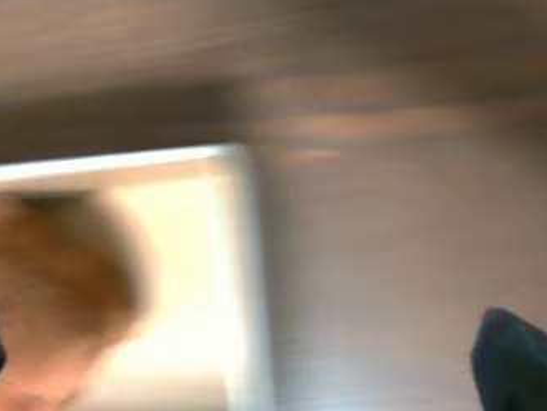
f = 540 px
Checking alignment with the brown toy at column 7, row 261: does the arm go left or right?
(A) left (B) right
A
How far does the hand have to reach forward to get level with the brown toy?
(A) 129 mm (B) 63 mm
A
